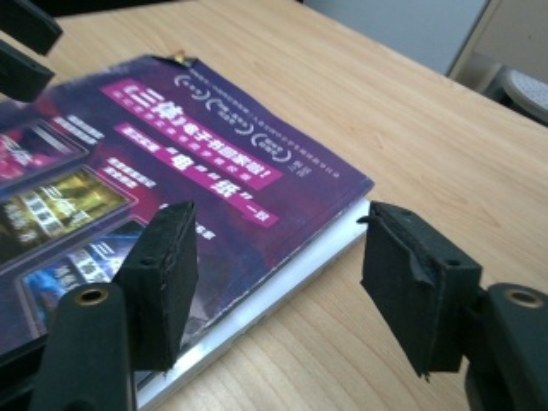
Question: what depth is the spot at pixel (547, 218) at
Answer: 27.8 centimetres.

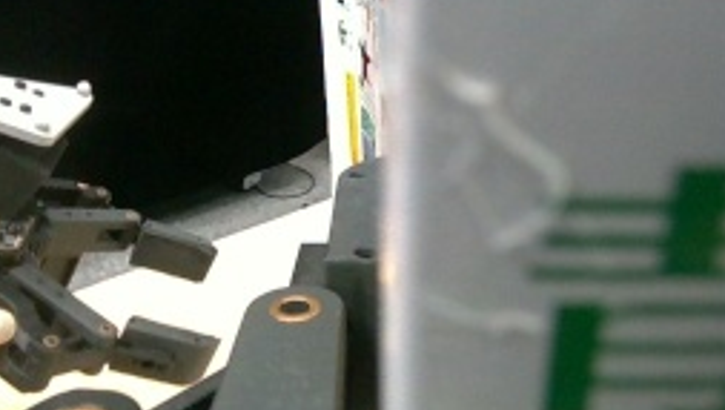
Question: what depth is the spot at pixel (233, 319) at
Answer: 42.0 centimetres.

